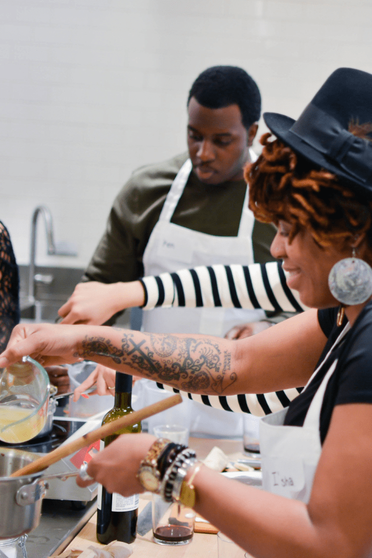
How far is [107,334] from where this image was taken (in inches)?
44.9

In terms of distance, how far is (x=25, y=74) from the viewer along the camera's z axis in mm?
3266

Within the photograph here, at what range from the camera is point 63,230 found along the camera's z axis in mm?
3334

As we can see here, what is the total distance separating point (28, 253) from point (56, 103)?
38.2 inches

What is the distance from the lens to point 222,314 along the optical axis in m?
2.14

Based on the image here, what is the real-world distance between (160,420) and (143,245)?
3.06 ft

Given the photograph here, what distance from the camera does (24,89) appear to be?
129 inches

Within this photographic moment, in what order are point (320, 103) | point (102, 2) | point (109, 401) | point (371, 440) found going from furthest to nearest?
point (102, 2) → point (109, 401) → point (320, 103) → point (371, 440)

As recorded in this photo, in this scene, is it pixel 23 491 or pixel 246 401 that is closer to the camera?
pixel 23 491

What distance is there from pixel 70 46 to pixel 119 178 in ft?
2.80

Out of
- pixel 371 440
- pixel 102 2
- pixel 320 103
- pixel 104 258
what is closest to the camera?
pixel 371 440

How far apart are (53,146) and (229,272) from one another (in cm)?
209

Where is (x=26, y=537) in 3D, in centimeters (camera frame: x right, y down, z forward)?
(-28, 46, 93)

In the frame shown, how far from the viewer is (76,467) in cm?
107

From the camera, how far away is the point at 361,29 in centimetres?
316

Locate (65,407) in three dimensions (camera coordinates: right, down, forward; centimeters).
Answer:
(-34, 36, 148)

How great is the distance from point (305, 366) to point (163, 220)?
1218mm

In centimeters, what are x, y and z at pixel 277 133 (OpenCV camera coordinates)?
(13, -21, 75)

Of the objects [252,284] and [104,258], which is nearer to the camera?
[252,284]

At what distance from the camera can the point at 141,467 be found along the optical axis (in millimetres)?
712

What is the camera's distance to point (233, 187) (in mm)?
2176

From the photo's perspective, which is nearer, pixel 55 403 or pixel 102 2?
pixel 55 403

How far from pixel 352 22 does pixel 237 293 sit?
2.35 metres
